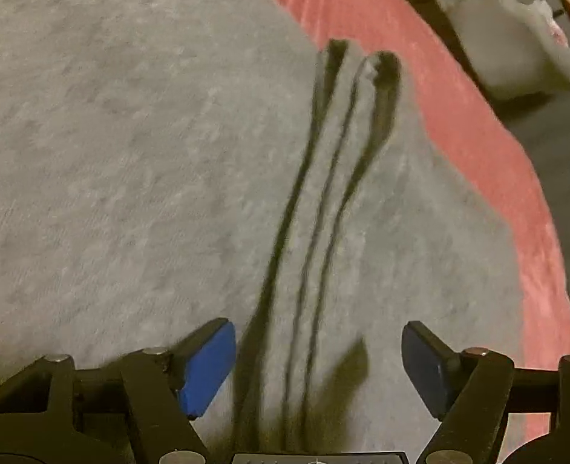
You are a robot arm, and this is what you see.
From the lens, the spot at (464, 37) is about 127.2 centimetres away.
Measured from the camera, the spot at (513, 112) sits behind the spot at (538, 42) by 48.2 centimetres.
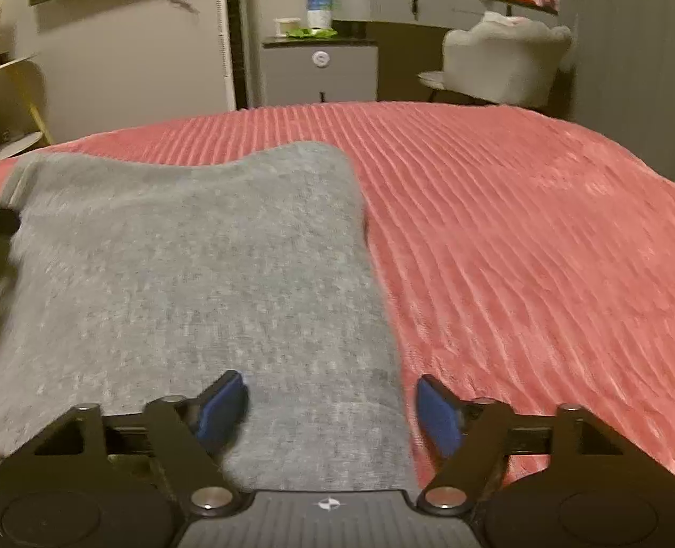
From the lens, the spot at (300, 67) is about 132.3 centimetres away.
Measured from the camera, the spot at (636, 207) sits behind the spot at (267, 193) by 6.6 centimetres.
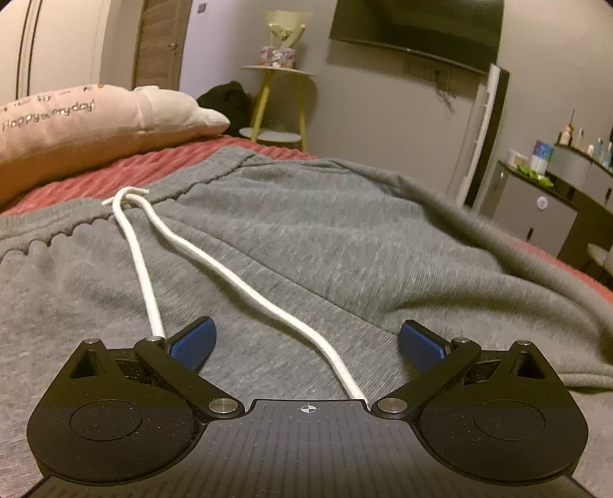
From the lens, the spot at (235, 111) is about 169.6 centimetres away.
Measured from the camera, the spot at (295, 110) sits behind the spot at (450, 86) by 48.3 centimetres.
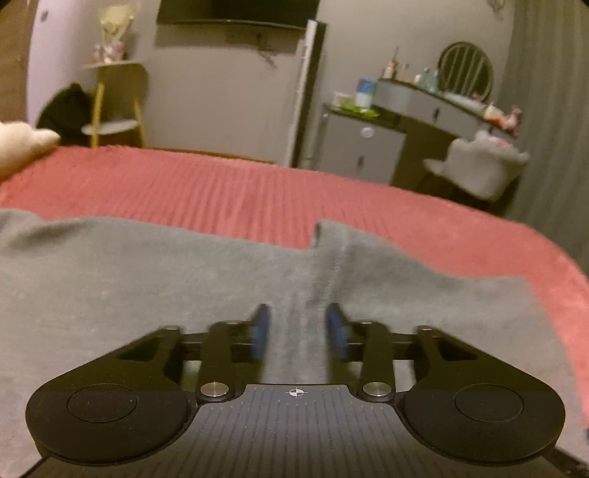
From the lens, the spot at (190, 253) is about 20.3 centimetres away.
